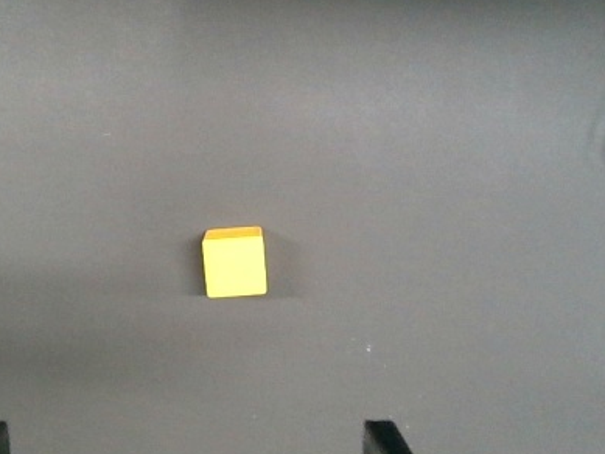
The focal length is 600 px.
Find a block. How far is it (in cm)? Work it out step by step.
Position in the image: (232, 249)
Edge pixels: (203, 264), (265, 259)
Apparent size = √((265 − 203)² + (264 − 259)²) = 62 px
True size ≈ 5.1 cm
Distance = focal length × true size / apparent size = 600 × 5.1 / 62 = 49.4 cm
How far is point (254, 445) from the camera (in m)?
0.58
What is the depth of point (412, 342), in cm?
55.3
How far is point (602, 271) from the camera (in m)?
0.54
